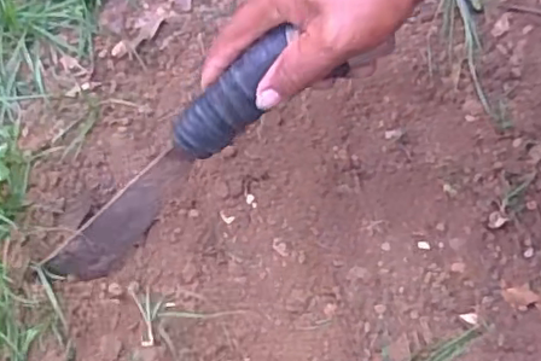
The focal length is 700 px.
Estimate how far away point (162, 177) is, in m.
0.429
